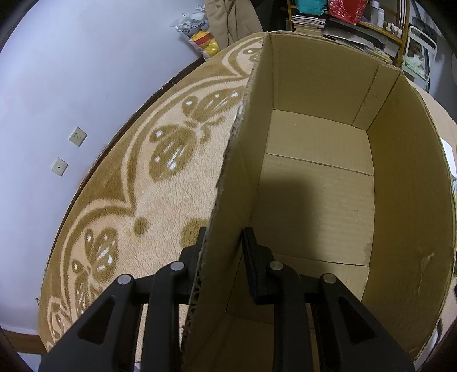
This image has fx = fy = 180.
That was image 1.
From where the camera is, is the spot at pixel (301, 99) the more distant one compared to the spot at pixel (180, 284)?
Yes.

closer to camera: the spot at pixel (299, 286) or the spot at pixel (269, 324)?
The spot at pixel (299, 286).

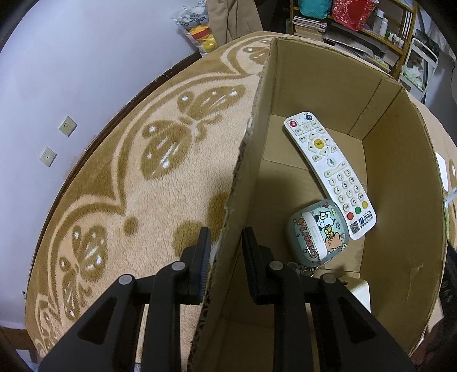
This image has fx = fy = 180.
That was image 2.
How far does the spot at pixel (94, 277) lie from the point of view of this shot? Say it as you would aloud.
One hundred sixty-seven millimetres.

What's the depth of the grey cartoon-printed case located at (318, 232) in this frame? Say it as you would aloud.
One hundred twenty-nine millimetres.

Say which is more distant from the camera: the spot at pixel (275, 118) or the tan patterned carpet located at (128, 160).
The tan patterned carpet located at (128, 160).

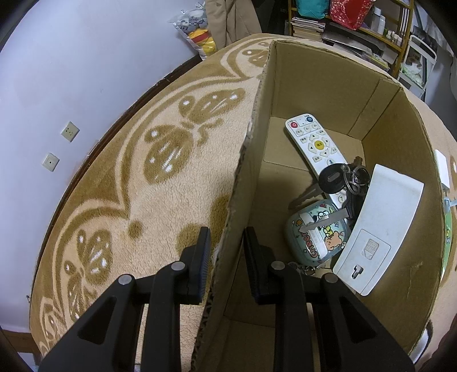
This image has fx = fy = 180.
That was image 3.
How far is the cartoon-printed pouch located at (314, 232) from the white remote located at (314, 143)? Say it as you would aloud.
Ninety-one millimetres.

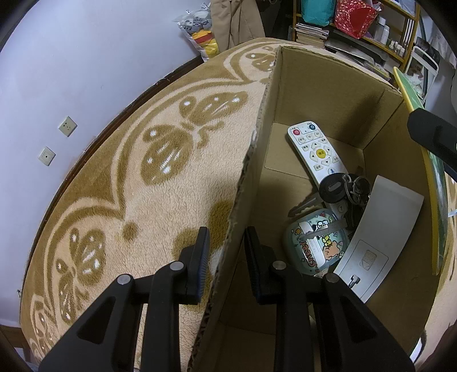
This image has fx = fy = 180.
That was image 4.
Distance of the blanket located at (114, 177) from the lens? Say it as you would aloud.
Two hundred twenty-six millimetres.

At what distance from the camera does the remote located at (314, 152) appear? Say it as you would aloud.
One hundred sixty-three millimetres.

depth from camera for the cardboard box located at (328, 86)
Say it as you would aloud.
One hundred twenty-nine millimetres.

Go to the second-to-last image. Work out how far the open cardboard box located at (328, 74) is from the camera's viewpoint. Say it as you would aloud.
One hundred twenty-one millimetres.

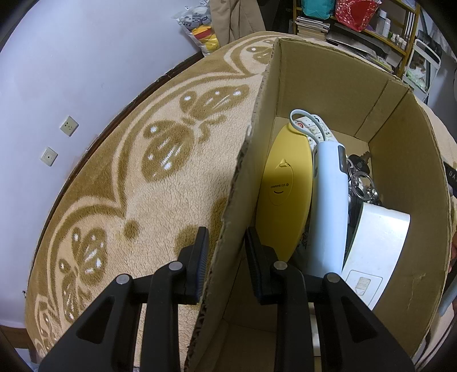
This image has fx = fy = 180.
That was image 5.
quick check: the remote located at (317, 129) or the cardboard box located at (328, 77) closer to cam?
The cardboard box.

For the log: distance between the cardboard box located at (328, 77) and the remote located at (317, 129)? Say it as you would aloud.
Fifty-seven millimetres.

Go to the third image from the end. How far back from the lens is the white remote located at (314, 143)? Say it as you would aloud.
One hundred sixty-four millimetres.

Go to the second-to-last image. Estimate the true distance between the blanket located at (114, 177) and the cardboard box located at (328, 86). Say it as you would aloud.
Two hundred ninety-five millimetres.

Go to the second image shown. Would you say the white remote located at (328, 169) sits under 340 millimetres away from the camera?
Yes.

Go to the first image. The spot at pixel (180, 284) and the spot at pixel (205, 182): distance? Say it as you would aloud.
One hundred forty-two millimetres.

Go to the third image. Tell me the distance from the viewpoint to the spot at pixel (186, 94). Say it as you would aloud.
Two hundred eighty-four millimetres.

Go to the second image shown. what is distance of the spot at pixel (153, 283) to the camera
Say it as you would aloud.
Sixty-one millimetres.

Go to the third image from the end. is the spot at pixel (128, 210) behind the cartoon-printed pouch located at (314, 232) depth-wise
Yes.

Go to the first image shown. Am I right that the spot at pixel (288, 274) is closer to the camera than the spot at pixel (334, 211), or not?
Yes.

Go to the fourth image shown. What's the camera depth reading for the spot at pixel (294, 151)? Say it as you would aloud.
One hundred eighty-five millimetres.

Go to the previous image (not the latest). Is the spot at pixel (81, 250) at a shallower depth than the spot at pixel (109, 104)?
Yes.

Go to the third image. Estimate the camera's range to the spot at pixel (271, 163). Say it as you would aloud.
One hundred eighty-three millimetres.

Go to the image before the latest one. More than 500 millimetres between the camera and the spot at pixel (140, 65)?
Yes.

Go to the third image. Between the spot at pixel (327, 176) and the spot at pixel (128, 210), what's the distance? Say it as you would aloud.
Two hundred thirty-nine millimetres.

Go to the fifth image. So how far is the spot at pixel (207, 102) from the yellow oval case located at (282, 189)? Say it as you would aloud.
One hundred eighty-three millimetres.

